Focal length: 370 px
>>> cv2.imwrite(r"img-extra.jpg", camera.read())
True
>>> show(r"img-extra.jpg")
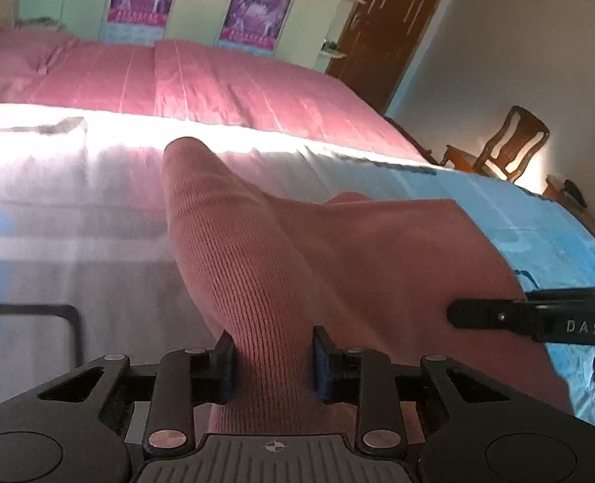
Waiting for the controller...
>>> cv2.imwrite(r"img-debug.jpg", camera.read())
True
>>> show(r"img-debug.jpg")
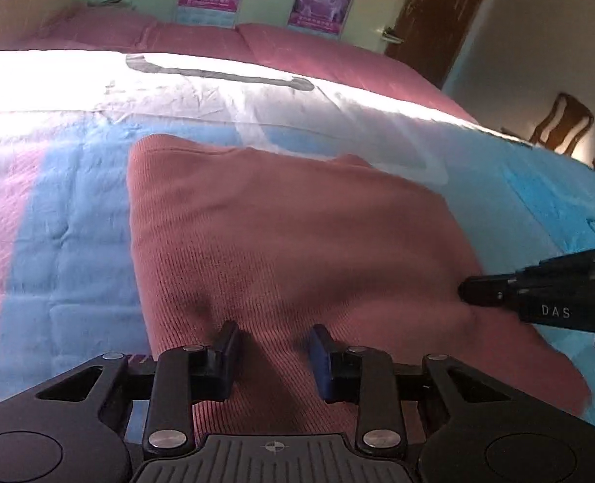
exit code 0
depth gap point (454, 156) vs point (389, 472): 0.41 m.
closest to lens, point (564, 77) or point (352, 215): Point (352, 215).
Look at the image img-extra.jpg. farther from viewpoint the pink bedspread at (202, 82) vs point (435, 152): Point (435, 152).
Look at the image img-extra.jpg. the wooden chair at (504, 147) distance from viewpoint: 2.43 m.
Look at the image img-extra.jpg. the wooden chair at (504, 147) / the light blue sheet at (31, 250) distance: 2.95 m.
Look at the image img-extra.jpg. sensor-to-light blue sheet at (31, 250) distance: 0.21 m.
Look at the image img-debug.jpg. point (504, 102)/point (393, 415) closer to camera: Point (393, 415).
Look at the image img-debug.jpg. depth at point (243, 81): 0.41 m.
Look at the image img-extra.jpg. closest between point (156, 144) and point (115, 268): Point (115, 268).
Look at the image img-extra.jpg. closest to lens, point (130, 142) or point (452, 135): Point (130, 142).
